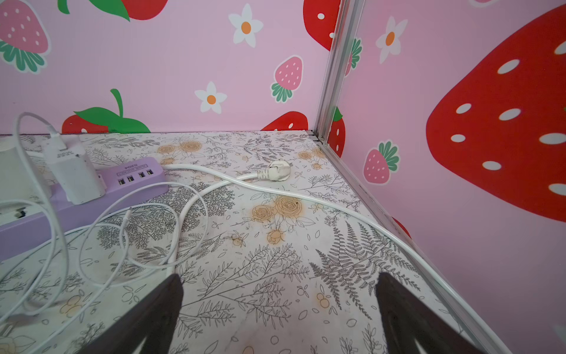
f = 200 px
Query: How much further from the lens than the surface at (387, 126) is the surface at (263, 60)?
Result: 6.9cm
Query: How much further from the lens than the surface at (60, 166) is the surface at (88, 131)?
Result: 21.6cm
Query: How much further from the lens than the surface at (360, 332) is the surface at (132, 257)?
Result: 2.9cm
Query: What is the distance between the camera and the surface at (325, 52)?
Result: 44.0cm
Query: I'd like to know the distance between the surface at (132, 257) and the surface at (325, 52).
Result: 47.7cm
